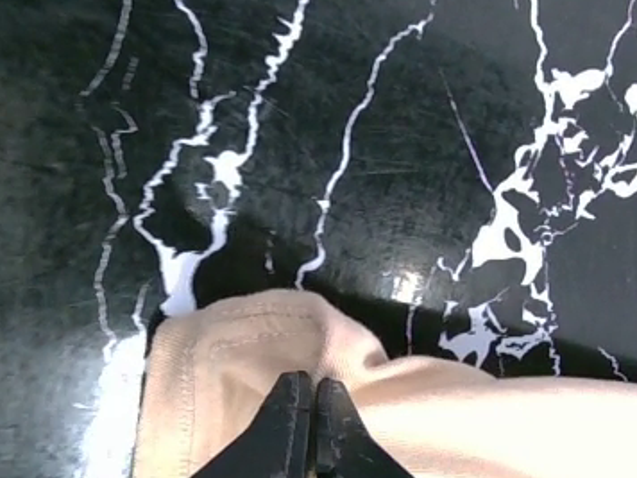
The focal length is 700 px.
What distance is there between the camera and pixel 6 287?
0.569ft

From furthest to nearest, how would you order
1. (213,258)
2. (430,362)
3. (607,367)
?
1. (607,367)
2. (430,362)
3. (213,258)

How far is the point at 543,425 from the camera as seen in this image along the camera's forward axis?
22.5cm

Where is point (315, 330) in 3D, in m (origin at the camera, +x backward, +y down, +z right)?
(-0.183, 0.024, -0.001)

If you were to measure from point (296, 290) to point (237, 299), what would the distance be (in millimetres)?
16

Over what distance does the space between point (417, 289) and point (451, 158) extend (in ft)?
0.131

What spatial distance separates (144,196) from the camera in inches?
7.09

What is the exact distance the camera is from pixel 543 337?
23.3 centimetres

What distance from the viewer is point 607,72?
21.8cm

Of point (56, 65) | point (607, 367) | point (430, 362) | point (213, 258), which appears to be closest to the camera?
point (56, 65)

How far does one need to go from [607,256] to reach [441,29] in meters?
0.097

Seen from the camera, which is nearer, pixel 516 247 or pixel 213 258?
pixel 213 258

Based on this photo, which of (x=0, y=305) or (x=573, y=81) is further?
(x=573, y=81)

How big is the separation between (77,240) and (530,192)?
0.440 ft

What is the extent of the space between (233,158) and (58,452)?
0.093 meters

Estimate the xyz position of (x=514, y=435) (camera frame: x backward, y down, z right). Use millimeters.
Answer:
(-223, 64, 64)

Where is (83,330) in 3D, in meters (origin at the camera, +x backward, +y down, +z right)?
(-0.182, 0.024, -0.062)

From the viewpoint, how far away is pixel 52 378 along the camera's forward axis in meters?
0.182

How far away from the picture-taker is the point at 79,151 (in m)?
0.173

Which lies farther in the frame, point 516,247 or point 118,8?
point 516,247

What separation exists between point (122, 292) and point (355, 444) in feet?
0.329

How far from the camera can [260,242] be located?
19.3 cm

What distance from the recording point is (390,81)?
0.642 feet
